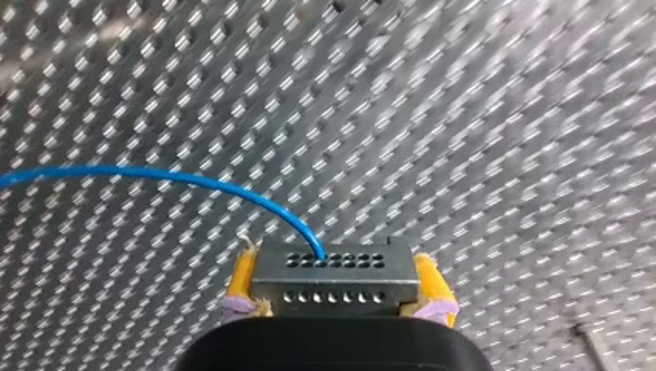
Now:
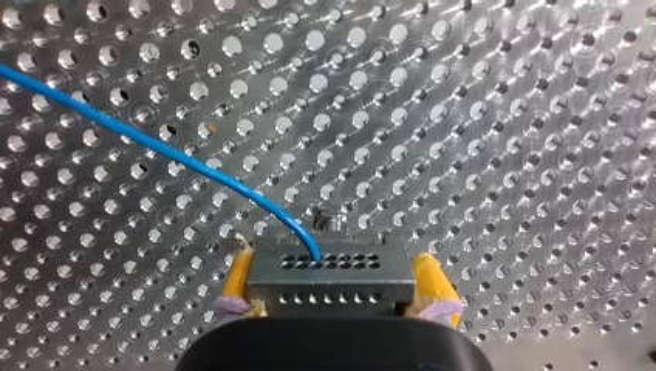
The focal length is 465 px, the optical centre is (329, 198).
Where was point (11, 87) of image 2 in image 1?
hidden
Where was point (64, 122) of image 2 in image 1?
hidden
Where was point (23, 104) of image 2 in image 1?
hidden
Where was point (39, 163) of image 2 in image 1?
hidden
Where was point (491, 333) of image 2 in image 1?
out of view
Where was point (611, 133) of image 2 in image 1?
out of view
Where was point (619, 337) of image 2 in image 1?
out of view
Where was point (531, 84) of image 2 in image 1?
out of view
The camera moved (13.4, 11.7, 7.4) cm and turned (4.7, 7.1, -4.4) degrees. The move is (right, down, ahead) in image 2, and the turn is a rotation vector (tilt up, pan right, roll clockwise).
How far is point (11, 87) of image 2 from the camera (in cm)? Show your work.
Same point in image 1: hidden, so can't triangulate
Depth ~ 23.1 cm
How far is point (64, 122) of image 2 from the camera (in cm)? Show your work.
Same point in image 1: hidden, so can't triangulate
Depth ~ 24.1 cm
